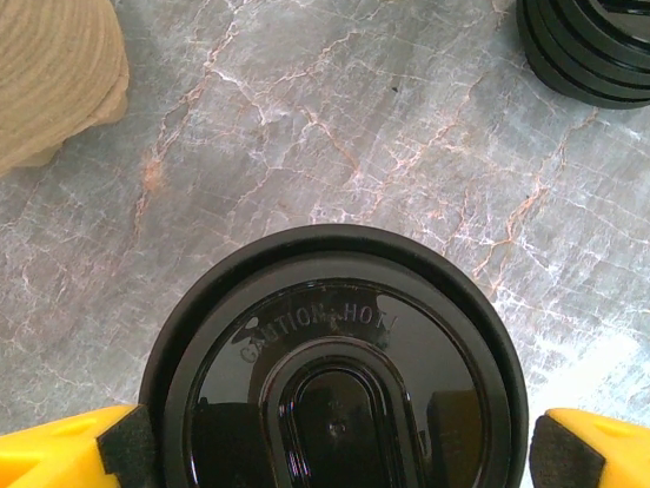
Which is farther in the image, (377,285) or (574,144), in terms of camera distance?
(574,144)

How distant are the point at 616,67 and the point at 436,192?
8.8 centimetres

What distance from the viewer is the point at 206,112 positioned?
23.6cm

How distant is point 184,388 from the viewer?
0.098 m

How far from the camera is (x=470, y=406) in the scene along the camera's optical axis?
0.323 ft

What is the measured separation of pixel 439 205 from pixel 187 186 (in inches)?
4.90

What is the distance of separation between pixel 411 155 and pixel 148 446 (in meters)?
0.178

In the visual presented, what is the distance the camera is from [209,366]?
9.9 cm

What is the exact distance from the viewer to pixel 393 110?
0.759ft

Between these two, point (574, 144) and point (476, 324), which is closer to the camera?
point (476, 324)

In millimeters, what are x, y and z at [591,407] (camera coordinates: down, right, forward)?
(76, 125, 209)

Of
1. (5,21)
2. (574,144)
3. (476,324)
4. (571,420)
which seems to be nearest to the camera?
(571,420)

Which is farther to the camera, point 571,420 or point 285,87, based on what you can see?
point 285,87

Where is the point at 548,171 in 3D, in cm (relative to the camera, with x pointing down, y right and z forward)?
(-3.5, 10.9, 22.4)

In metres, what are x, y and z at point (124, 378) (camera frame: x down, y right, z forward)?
(0.065, -0.097, 0.222)

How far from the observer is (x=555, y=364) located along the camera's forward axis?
0.213 metres

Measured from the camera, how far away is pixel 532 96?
228 mm

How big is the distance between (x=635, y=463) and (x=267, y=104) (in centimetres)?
21.2

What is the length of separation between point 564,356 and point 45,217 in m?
0.262

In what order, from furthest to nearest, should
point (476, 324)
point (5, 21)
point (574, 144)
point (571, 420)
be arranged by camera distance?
point (574, 144) > point (5, 21) > point (476, 324) > point (571, 420)

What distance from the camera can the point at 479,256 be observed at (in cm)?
22.0

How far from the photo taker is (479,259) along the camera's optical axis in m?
0.220
